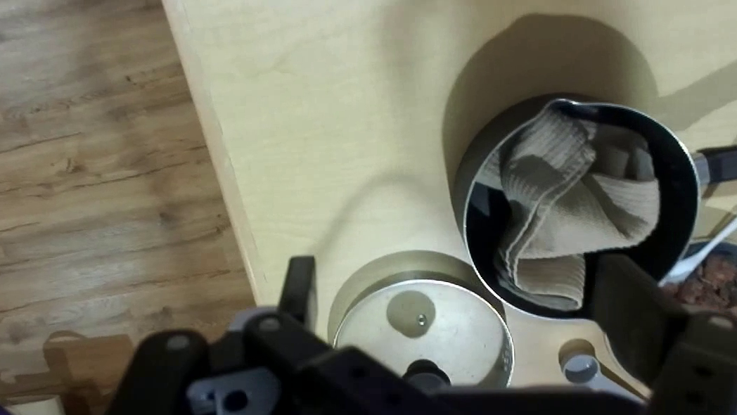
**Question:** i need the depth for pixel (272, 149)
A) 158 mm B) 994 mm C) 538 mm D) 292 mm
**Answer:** C

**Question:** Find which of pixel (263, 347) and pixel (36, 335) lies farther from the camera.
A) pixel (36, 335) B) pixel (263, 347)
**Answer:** A

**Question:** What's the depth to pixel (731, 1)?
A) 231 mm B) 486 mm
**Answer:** B

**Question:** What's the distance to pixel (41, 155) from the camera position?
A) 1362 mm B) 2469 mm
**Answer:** A

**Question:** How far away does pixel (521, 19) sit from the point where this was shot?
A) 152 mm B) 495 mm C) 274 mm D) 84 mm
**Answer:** B

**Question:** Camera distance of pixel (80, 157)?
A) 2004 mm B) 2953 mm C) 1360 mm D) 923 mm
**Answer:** C

